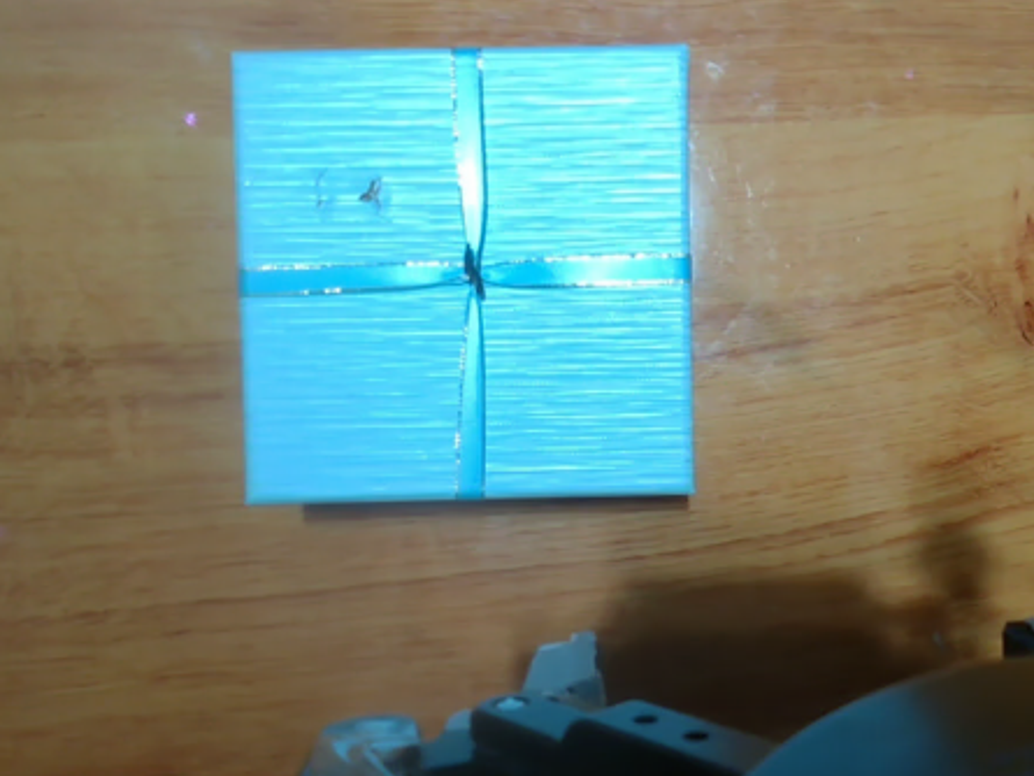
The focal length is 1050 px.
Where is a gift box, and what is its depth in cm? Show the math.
Location: (465, 187)
Edges: (459, 49), (466, 497)
Size in the image = √((466 − 459)² + (497 − 49)²) = 448 px
Real size ≈ 14.8 cm
Depth = focal length × real size / size in the image = 1050 × 14.8 / 448 = 34.7 cm
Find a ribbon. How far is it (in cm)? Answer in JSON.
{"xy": [584, 270], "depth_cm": 34.9}
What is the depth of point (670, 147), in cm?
34.7
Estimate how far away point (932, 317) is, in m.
0.425
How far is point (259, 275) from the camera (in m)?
0.349
